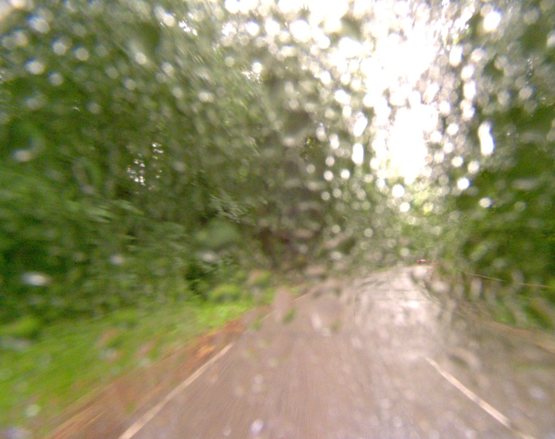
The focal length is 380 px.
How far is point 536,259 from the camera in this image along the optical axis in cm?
1878

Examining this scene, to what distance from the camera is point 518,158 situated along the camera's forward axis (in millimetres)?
18278

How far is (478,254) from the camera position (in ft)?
87.0

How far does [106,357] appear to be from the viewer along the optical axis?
17.0 ft

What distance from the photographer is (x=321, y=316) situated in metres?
10.6

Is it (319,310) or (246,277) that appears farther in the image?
(246,277)

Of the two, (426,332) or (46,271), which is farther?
(46,271)

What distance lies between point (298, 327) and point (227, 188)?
476 inches

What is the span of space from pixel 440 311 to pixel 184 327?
7.91m

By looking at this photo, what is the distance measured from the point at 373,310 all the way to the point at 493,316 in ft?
10.9

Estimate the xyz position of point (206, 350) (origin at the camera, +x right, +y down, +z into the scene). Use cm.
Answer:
(-136, 255, 731)

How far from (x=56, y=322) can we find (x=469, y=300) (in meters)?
13.3

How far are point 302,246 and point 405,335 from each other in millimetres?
30706

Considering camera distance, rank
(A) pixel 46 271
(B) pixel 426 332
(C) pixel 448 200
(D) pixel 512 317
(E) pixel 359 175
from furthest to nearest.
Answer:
(E) pixel 359 175 > (C) pixel 448 200 > (A) pixel 46 271 > (D) pixel 512 317 > (B) pixel 426 332

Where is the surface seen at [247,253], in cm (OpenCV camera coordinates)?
(-149, 182, 1996)

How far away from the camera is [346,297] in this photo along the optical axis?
51.3 feet

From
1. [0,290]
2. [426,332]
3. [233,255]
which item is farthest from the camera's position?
[233,255]

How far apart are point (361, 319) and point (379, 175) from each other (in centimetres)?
3797

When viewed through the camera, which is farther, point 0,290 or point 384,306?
point 384,306

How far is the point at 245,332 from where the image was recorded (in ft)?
29.9

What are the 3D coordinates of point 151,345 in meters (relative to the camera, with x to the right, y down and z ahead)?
(-2.10, 2.12, 6.35)

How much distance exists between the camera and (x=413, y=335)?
315 inches

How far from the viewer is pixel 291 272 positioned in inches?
1062
